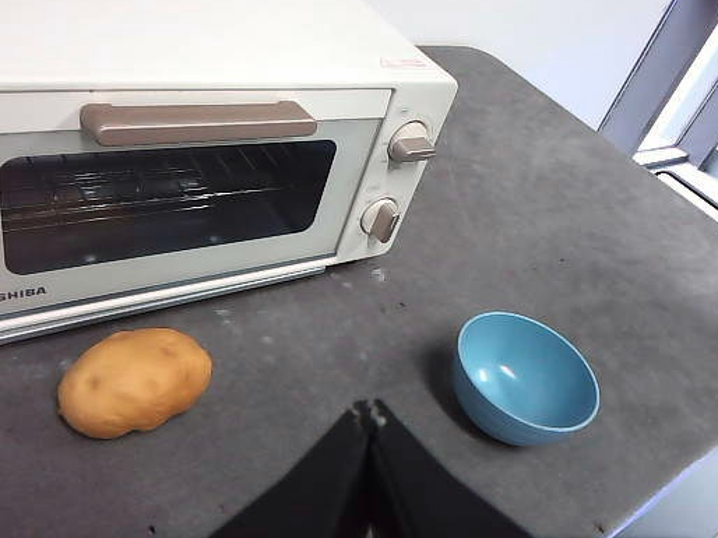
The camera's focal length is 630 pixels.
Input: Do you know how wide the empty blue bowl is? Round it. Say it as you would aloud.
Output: twelve centimetres
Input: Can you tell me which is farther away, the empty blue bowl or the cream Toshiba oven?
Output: the empty blue bowl
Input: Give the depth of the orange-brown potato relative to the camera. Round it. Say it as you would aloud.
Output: thirty-nine centimetres
